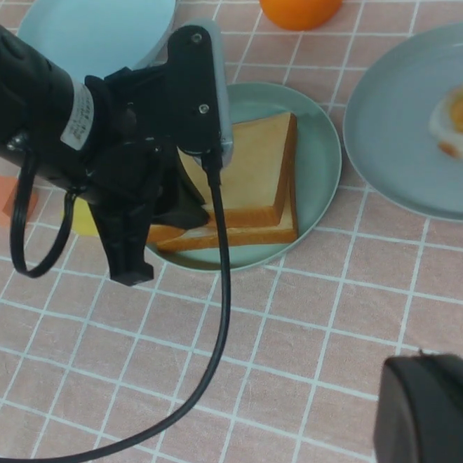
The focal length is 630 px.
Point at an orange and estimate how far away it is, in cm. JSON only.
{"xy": [300, 8], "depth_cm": 56.1}
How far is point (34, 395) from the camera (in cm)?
51.8
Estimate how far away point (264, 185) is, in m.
0.48
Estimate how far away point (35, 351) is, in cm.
53.7
